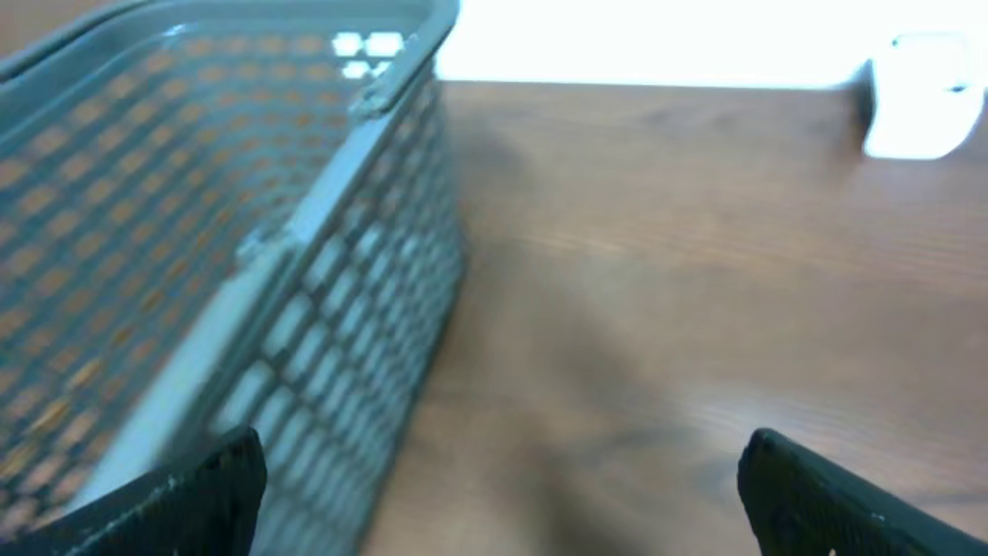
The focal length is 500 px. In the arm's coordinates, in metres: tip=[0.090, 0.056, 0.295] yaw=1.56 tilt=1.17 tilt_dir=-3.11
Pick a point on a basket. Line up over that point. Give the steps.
Basket: at (142, 298)
Going straight down, the gripper lands: below the image
Offset right in the image ≈ -0.322 m
Offset up in the image ≈ 0.226 m
Image right, in the arm's axes = (cos(yaw), sin(yaw)) = (cos(1.56), sin(1.56)) = (0.011, 1.000)
Image up, in the arm's axes = (-sin(yaw), cos(yaw)) = (-1.000, 0.011)
Move = offset right × image right + offset up × image up = -0.322 × (0.011, 1.000) + 0.226 × (-1.000, 0.011) = (-0.230, -0.320) m
Goal = tip + move = (0.090, 0.056) + (-0.230, -0.320) = (-0.140, -0.264) m
Distance to move = √((-0.230)² + (-0.320)²) = 0.394 m
Already lined up (within 0.02 m)? 0.394 ≥ 0.02, so no
